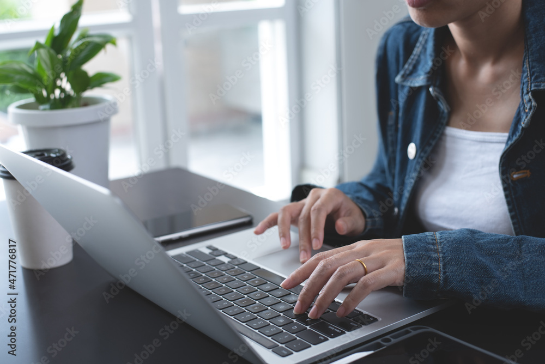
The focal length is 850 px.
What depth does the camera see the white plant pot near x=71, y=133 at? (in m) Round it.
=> Estimated at 1.30 meters.
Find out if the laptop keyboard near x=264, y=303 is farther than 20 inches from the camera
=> yes
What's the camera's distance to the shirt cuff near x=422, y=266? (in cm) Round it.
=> The depth is 97 centimeters.
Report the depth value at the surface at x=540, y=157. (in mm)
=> About 1174 millimeters from the camera.
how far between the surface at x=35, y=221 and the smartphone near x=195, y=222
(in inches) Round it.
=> The distance is about 10 inches.
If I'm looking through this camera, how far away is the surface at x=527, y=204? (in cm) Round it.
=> Roughly 118 centimeters from the viewpoint.
